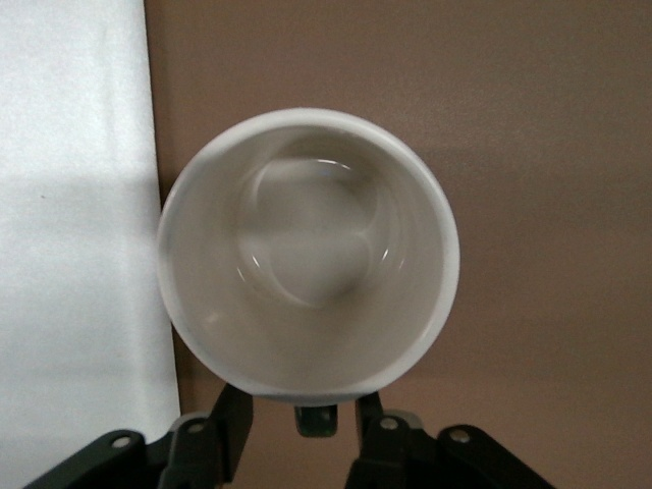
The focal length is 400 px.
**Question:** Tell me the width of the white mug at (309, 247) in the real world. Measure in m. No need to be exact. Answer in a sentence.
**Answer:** For the white mug at (309, 247), the width is 0.10 m.

